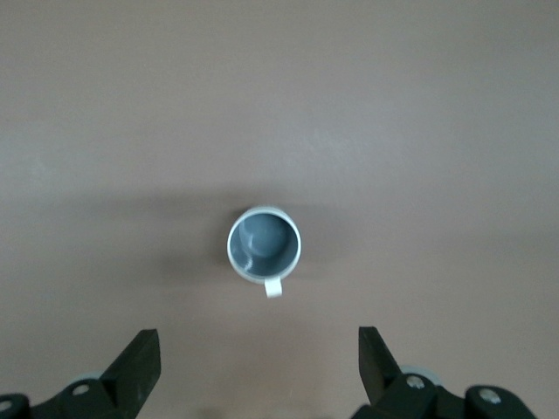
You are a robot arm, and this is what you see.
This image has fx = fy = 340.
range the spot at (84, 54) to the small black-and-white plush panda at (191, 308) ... Small black-and-white plush panda not found
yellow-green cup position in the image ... Can't see any yellow-green cup
cup (x, y) ... (263, 244)
